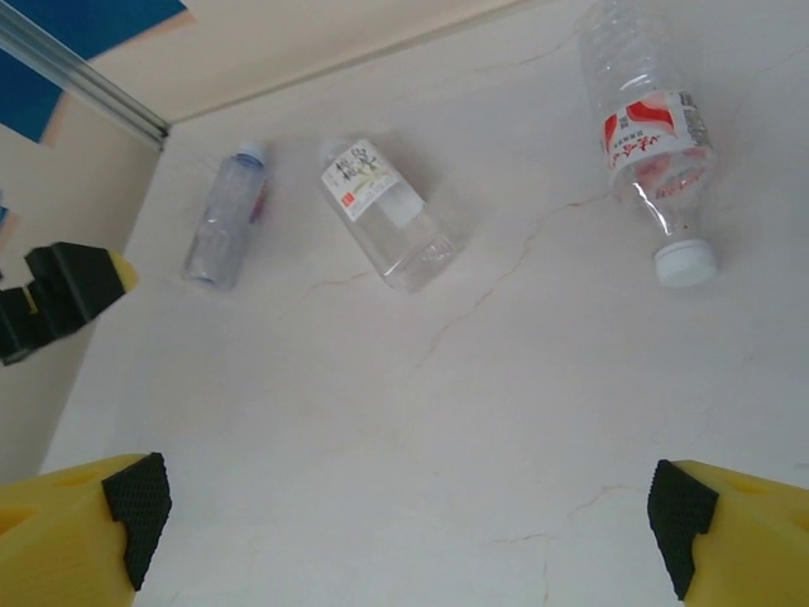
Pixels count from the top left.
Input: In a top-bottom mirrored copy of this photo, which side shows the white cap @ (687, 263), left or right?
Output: right
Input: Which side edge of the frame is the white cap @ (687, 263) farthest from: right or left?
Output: left
